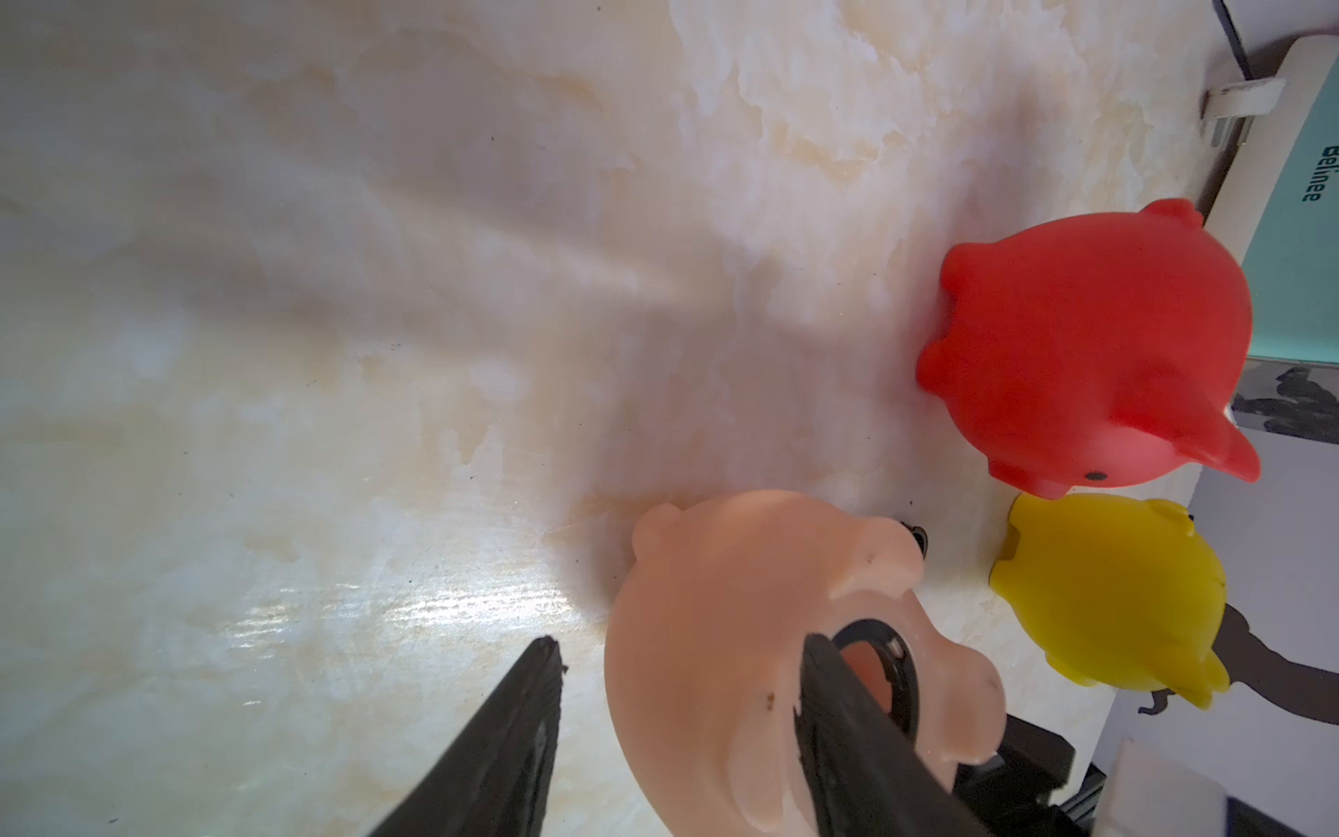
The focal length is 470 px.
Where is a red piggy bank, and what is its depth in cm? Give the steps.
Position in the image: (1085, 361)
Endpoints: (1073, 217), (1096, 485)
Apparent size = √((1096 - 1073)² + (485 - 217)²) = 269 px
Real size ≈ 10.5 cm
Distance from the camera = focal length × real size / apparent size = 470 × 10.5 / 269 = 18.3 cm
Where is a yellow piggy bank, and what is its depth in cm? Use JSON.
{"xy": [1109, 577], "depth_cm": 28.4}
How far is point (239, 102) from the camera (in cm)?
10.6
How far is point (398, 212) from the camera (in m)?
0.12
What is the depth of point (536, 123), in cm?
13.6
